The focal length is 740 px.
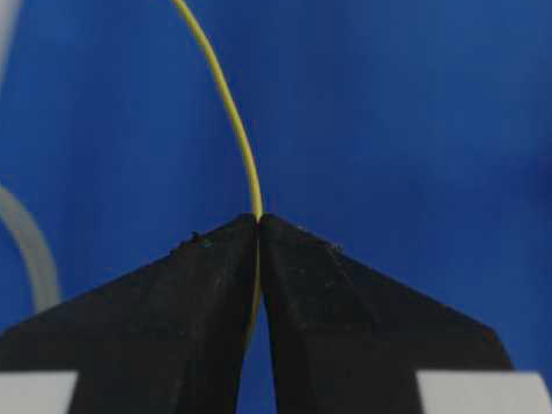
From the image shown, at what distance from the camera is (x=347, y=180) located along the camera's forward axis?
0.312 m

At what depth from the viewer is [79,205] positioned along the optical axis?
0.285m

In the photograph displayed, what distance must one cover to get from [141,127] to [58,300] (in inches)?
3.04

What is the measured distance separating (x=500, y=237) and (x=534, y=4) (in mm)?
114

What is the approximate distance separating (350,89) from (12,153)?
0.460ft

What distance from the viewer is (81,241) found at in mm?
283

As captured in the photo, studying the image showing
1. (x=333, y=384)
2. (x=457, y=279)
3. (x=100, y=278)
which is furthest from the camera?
(x=457, y=279)

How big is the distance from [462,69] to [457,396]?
0.284 metres

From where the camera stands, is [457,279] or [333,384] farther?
[457,279]

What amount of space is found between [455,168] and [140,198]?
5.49 inches

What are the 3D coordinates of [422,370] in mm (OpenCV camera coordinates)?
(14, 16, 73)

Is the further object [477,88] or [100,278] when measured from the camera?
[477,88]

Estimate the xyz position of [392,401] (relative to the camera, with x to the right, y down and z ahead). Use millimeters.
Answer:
(11, 18, 69)

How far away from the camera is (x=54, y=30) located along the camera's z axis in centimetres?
29.3

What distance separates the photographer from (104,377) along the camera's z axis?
0.070 m

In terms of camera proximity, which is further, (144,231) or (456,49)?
(456,49)

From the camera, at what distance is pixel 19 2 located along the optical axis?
0.937 feet

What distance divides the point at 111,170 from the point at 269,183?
0.064 meters

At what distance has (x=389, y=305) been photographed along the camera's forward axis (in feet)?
0.295

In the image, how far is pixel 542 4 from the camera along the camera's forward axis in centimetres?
35.4

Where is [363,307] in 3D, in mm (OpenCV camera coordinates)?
(11, 12, 90)

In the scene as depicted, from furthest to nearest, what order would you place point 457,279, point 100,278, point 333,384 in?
1. point 457,279
2. point 100,278
3. point 333,384

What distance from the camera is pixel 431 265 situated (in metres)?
0.322
